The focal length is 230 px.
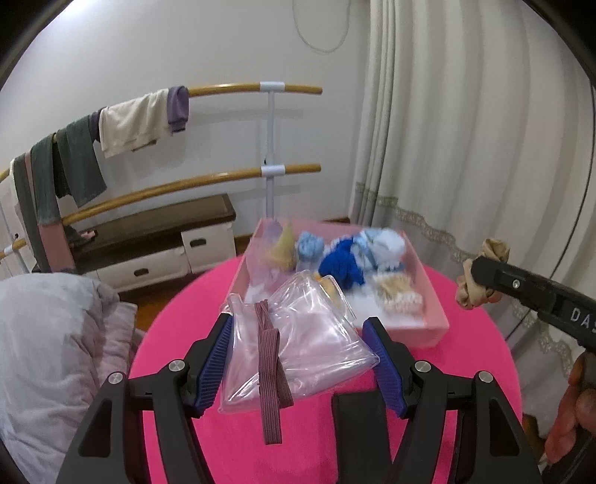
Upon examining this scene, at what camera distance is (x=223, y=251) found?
1.316 meters

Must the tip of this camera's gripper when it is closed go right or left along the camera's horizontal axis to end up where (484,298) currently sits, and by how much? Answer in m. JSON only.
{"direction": "right", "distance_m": 0.127}

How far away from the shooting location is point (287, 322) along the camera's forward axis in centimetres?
11.4

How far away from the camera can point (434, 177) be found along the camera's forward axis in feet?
3.408

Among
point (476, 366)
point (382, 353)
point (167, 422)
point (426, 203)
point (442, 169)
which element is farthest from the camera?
point (426, 203)

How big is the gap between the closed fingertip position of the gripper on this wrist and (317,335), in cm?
2.6

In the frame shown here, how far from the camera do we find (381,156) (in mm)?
1313

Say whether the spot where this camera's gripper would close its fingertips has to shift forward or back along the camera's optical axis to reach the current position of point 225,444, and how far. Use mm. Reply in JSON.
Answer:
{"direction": "forward", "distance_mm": 40}

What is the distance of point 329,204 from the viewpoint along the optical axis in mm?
1908

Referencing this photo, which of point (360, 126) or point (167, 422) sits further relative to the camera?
point (360, 126)

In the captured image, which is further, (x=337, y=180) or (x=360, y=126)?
(x=337, y=180)

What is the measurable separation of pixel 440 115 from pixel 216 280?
127.8 centimetres

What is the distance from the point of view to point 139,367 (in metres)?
0.225

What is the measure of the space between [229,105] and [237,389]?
1.467 m

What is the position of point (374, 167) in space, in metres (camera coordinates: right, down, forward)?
(0.499, -0.602, 1.377)

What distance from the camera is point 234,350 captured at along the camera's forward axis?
0.102m

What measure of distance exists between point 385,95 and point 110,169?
5.667 feet

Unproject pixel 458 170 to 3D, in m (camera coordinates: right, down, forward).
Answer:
(0.800, -0.445, 0.892)

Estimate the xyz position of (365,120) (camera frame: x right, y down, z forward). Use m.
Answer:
(0.469, -0.968, 1.348)

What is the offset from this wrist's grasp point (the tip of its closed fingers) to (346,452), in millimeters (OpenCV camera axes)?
(43, 135, 19)

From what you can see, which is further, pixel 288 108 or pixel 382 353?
pixel 288 108

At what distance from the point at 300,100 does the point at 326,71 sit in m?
0.297

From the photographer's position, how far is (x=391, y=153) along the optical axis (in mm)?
1238

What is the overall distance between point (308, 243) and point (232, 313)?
28.9cm

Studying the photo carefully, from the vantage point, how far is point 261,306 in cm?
12.2

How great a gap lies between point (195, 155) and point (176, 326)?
1.271 m

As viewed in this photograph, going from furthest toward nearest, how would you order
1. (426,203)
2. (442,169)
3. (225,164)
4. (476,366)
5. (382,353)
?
(225,164)
(426,203)
(442,169)
(476,366)
(382,353)
